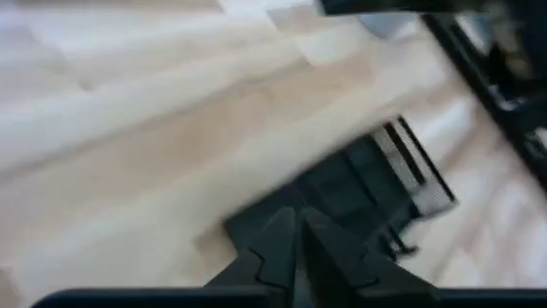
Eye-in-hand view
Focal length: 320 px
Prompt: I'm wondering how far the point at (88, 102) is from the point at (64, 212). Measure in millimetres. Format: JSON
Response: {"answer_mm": 92}

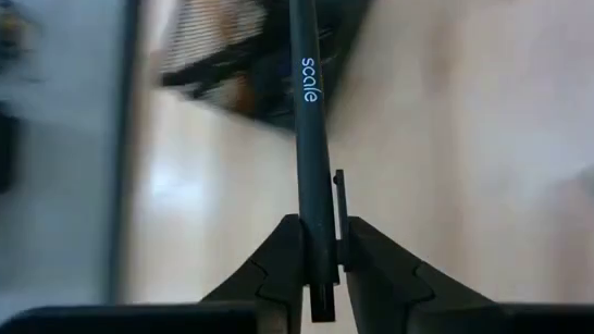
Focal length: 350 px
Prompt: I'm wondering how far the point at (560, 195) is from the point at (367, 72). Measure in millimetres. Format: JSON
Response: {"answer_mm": 161}

